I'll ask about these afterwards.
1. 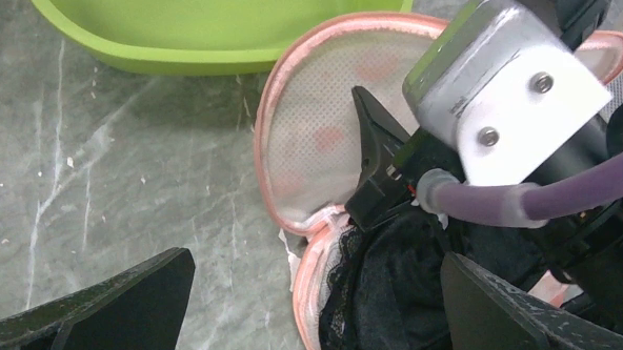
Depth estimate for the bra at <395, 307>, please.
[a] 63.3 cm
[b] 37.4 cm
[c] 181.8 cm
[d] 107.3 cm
[b]
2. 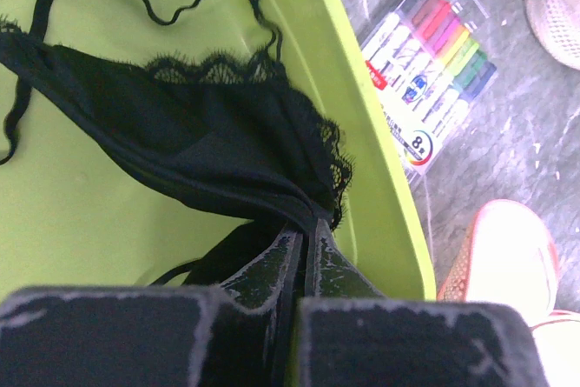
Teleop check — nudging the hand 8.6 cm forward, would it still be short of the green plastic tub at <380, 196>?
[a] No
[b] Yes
[a]
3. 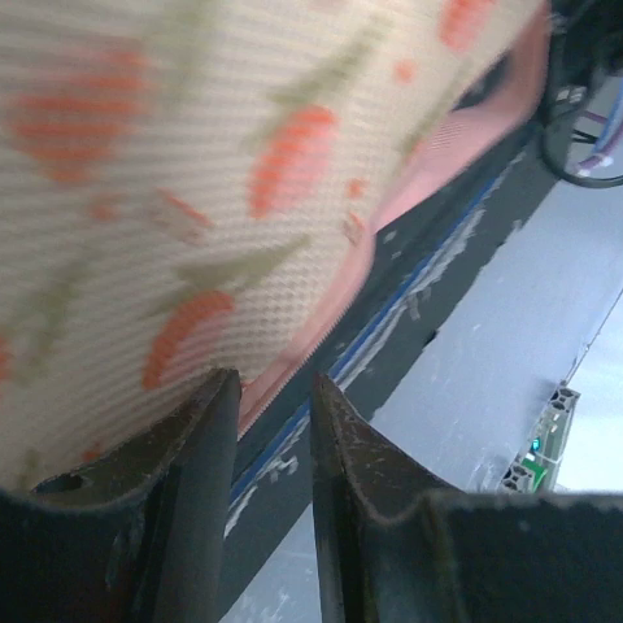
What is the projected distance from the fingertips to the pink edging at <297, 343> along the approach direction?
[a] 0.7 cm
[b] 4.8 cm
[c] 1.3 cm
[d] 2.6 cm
[d]
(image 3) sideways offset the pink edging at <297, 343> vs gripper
0.7 cm to the right
